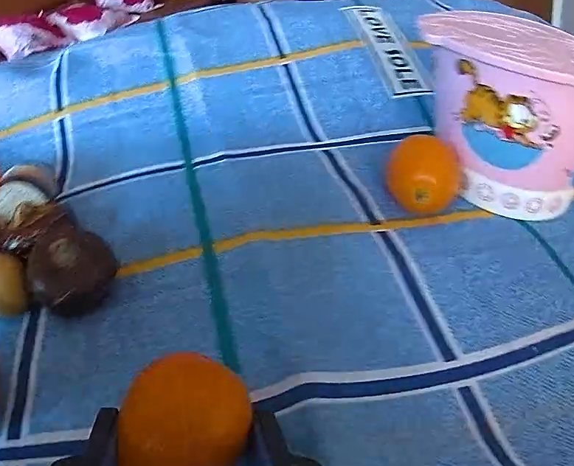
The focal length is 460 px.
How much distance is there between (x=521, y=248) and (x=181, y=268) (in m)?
0.155

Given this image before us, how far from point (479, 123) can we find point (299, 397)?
14.7 centimetres

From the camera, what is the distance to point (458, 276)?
18.0 cm

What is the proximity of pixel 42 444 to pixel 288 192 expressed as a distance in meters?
0.159

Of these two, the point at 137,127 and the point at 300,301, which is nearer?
the point at 300,301

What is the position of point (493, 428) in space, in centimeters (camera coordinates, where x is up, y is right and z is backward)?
(-5.7, 6.9, -12.5)

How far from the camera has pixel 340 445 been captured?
0.392 feet

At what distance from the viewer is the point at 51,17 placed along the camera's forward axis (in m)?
2.046

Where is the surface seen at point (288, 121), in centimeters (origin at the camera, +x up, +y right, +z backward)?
(7.1, 0.3, -28.4)

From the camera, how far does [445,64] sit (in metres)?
0.195

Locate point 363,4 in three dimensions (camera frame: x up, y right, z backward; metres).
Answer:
(0.185, 0.070, -0.332)

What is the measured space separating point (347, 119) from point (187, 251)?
0.148 meters

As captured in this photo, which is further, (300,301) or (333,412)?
(300,301)

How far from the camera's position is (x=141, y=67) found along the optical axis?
29.3 centimetres

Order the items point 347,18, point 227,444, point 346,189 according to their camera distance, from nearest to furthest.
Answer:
point 227,444 < point 346,189 < point 347,18

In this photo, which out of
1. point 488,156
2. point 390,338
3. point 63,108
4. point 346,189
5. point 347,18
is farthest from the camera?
point 347,18

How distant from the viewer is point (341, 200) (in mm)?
220

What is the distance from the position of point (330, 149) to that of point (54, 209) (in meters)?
0.154

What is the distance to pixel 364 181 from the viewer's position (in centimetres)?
23.5

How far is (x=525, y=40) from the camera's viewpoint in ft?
0.616

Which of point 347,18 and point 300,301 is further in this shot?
point 347,18

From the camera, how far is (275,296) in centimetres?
16.9

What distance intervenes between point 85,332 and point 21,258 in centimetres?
4.9
